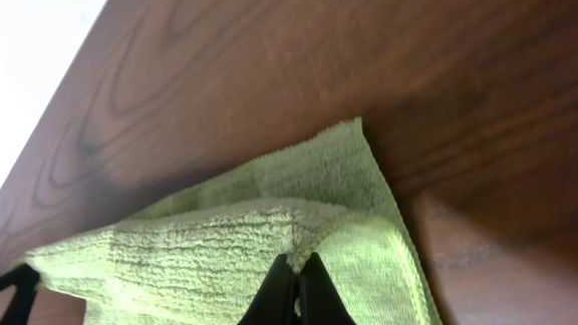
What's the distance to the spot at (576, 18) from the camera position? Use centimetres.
9.6 centimeters
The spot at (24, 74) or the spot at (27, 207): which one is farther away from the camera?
the spot at (27, 207)
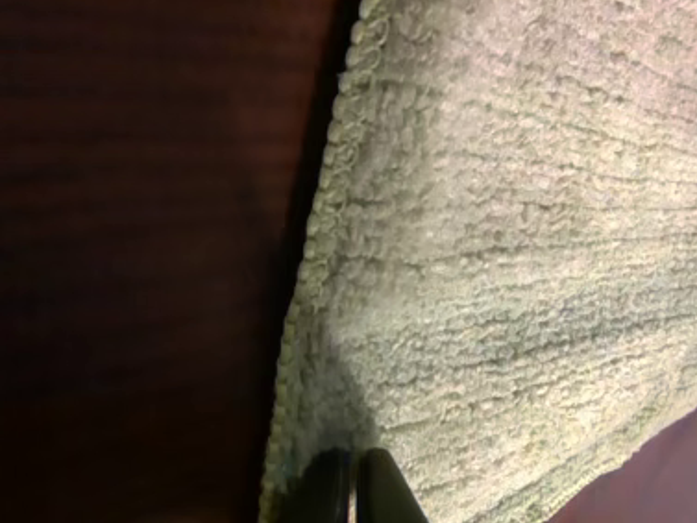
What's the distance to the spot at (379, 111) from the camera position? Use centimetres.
7.7 centimeters
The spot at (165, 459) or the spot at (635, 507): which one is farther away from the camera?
the spot at (635, 507)
